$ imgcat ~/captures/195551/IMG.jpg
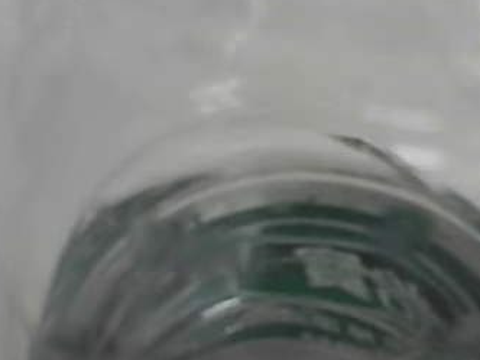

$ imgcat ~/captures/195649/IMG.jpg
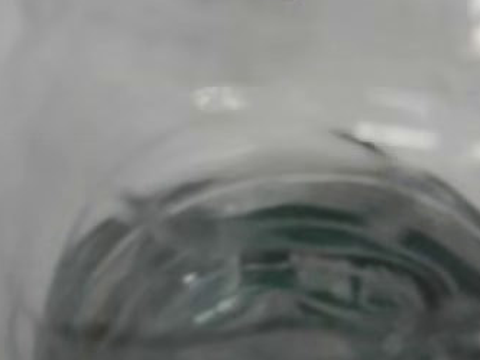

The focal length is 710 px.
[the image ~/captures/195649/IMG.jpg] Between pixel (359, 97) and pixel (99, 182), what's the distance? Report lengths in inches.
4.9
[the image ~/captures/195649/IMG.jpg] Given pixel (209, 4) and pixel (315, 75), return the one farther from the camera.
pixel (209, 4)
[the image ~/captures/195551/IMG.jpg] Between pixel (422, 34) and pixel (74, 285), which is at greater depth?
pixel (422, 34)
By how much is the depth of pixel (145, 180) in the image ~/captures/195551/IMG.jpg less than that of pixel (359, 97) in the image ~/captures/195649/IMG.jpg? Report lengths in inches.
2.4
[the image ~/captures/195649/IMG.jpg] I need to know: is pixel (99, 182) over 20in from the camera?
no
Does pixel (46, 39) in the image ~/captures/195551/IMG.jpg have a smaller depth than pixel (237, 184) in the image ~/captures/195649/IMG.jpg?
no
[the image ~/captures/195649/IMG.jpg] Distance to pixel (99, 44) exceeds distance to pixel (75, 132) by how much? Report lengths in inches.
2.7
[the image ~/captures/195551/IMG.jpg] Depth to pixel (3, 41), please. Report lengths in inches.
13.8
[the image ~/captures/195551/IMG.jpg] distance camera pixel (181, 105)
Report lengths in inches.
11.8
